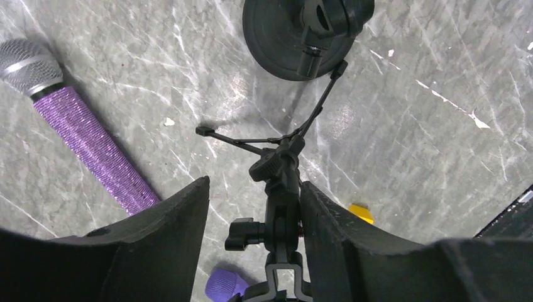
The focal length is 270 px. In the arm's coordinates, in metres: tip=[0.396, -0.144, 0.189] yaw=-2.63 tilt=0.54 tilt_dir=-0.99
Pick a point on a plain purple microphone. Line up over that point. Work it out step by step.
Plain purple microphone: at (30, 70)
Spot straight below the gripper: (268, 114)
Error right in the image ≈ -0.243 m
Error up in the image ≈ 0.051 m
Image right, in the arm's axes = (cos(yaw), sin(yaw)) = (cos(-2.63), sin(-2.63)) = (-0.872, -0.490)
Image up, in the arm's axes = (-sin(yaw), cos(yaw)) = (0.490, -0.872)
Move = error right × image right + error up × image up = -0.243 × (-0.872, -0.490) + 0.051 × (0.490, -0.872) = (0.237, 0.075) m
Target = tip + move = (0.396, -0.144) + (0.237, 0.075) = (0.633, -0.069) m
Distance to move = √(0.237² + 0.075²) = 0.249 m
Lined up already (within 0.02 m)? 0.249 ≥ 0.02, so no
